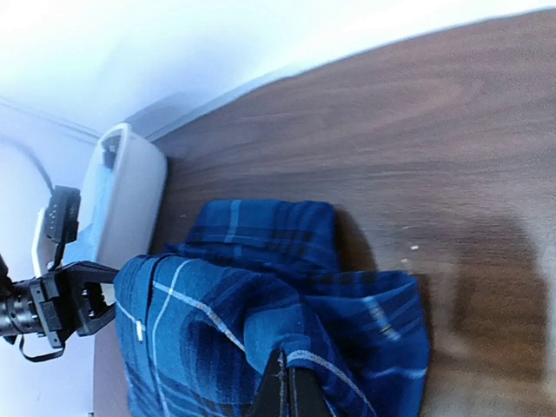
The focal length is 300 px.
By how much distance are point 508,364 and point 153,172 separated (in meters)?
0.393

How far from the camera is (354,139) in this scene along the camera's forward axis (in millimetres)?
181

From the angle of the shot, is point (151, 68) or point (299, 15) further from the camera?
point (151, 68)

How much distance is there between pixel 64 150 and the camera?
1.836ft

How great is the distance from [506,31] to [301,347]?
0.196 m

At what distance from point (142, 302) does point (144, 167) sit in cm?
24.3

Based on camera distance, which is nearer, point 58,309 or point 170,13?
point 58,309

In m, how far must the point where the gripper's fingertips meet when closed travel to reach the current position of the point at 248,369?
0.029

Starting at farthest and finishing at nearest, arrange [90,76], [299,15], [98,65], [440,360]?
[90,76] → [98,65] → [299,15] → [440,360]

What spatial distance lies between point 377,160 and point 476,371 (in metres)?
0.126

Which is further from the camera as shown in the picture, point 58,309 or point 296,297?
point 58,309

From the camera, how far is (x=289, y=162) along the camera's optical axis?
0.219 metres

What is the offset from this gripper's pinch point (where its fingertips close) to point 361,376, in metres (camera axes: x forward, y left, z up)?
(0.027, -0.036, -0.025)

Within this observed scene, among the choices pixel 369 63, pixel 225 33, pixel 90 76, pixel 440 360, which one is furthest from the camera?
pixel 90 76

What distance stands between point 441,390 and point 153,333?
0.474 feet

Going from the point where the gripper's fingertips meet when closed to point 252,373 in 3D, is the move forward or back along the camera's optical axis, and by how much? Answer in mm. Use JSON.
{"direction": "forward", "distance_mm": 19}

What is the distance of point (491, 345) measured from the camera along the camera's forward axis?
0.321 feet

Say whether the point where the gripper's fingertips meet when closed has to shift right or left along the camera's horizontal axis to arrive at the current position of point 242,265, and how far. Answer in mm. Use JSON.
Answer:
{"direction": "left", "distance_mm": 26}

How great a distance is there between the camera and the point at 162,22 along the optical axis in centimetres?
23.5

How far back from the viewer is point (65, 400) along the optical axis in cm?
49.7

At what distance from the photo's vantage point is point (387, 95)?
0.556 feet

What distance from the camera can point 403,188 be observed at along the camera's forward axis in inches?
5.90

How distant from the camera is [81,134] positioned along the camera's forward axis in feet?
1.886

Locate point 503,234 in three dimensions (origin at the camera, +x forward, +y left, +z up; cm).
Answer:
(10.7, -10.0, -1.2)

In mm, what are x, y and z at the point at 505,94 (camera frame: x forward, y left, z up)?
(116, -117, 59)

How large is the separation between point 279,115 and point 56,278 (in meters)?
0.241

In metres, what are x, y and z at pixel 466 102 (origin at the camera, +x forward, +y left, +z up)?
(0.132, -0.100, 0.056)
